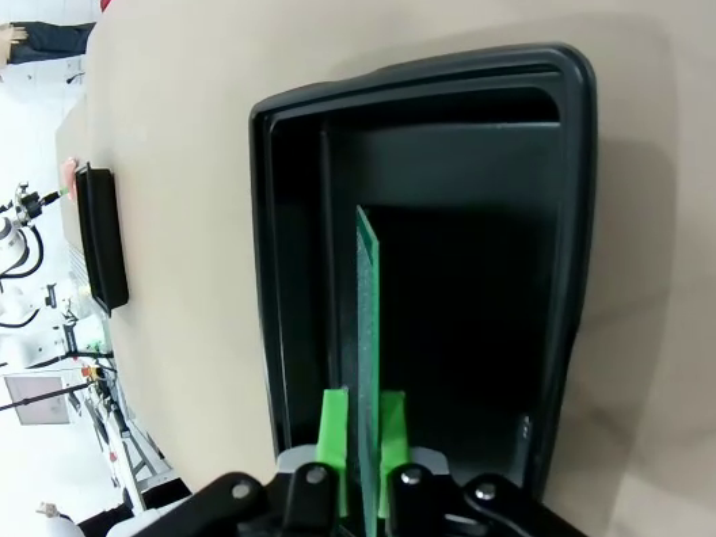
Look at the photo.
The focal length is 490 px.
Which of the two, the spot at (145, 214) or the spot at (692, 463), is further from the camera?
the spot at (145, 214)
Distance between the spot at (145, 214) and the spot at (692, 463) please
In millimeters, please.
roughly 455 millimetres
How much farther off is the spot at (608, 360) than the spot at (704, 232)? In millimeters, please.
roughly 26 millimetres
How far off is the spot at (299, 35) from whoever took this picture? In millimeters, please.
roughly 206 millimetres
